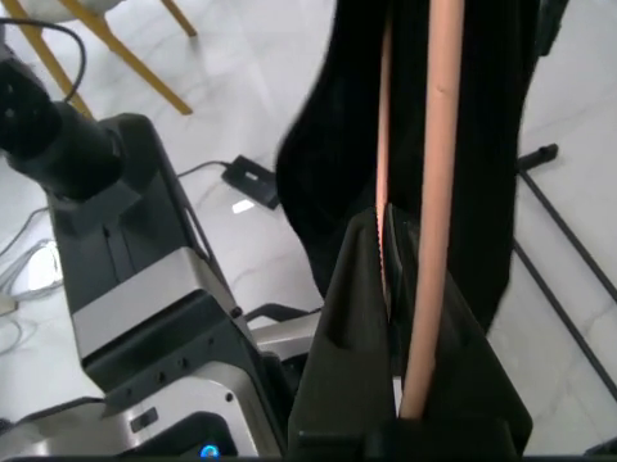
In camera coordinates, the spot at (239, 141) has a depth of 145.3 cm.
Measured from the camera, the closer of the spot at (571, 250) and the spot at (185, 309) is the spot at (185, 309).
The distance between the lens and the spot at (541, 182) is 115.4 cm.
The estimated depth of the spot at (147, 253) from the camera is 44.5 cm.
